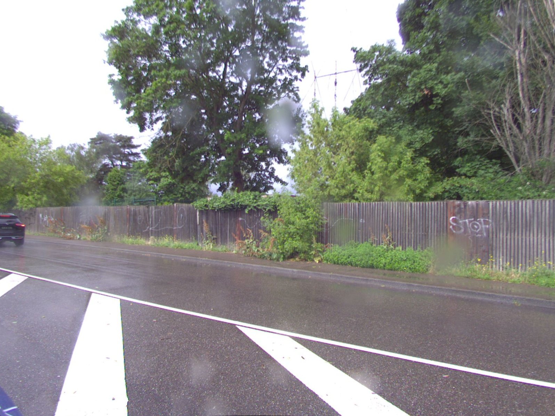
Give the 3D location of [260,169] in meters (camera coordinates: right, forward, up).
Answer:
(-1.43, 28.56, 3.12)

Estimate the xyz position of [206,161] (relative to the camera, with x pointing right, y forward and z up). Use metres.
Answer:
(-5.90, 28.24, 3.71)

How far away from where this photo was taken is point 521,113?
34.3 feet

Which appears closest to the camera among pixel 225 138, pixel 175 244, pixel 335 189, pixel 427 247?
pixel 427 247

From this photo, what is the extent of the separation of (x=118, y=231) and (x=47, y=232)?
30.6 feet

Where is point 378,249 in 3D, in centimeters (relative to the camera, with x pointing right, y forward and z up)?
(304, 1065, -121)

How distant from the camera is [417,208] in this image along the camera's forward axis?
10841 millimetres

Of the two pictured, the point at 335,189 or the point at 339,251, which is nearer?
the point at 339,251

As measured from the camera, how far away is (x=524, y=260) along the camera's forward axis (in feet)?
30.7

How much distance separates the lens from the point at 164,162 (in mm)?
26243

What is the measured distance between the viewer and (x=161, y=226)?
17241 millimetres

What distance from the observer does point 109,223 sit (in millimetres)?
19921

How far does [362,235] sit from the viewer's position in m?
11.7

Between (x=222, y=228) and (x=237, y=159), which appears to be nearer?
(x=222, y=228)

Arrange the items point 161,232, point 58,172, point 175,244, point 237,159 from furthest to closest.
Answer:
point 58,172
point 237,159
point 161,232
point 175,244

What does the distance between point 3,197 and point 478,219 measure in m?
32.5

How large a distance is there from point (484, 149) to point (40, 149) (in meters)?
35.4

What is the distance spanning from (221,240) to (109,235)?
888 centimetres

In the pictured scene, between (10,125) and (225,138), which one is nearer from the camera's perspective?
(225,138)

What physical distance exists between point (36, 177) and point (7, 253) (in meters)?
16.3

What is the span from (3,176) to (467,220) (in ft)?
105

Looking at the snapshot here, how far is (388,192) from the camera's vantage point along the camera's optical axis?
12349 mm

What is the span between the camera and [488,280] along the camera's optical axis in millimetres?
9096
